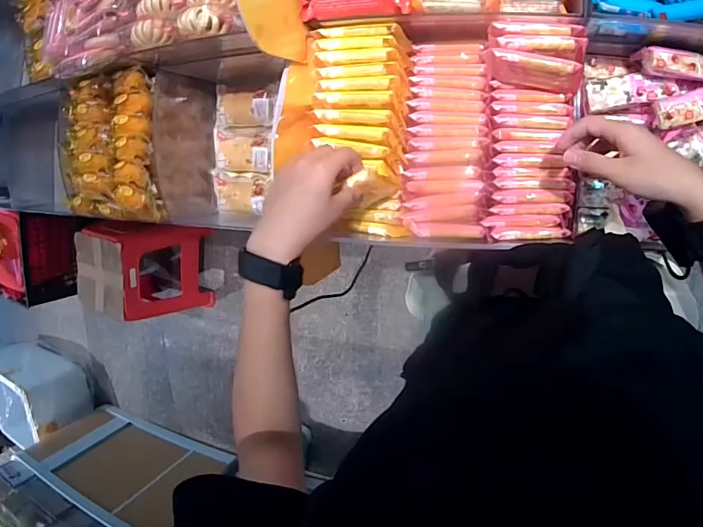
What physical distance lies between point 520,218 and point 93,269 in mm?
1339

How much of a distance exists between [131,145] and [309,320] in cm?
101.0

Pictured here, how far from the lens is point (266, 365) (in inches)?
15.54

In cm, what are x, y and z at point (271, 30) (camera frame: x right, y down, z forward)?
(-8.7, -22.2, 40.8)

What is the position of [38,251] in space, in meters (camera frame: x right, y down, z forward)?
(-1.097, -0.001, 1.328)

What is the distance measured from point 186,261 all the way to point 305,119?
116.3 cm

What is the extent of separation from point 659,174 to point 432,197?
0.273 meters

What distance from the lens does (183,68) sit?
0.714m

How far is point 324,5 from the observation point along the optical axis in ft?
1.425

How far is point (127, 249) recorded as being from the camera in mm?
1282

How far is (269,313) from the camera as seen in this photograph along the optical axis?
1.280 feet

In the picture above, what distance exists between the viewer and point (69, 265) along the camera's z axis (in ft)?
5.291

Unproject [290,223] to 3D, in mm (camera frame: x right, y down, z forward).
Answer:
(-53, -34, 399)

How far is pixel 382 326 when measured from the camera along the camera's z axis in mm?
1479

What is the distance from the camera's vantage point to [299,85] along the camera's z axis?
0.490 m

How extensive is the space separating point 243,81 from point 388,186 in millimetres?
412

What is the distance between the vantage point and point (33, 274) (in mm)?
1338
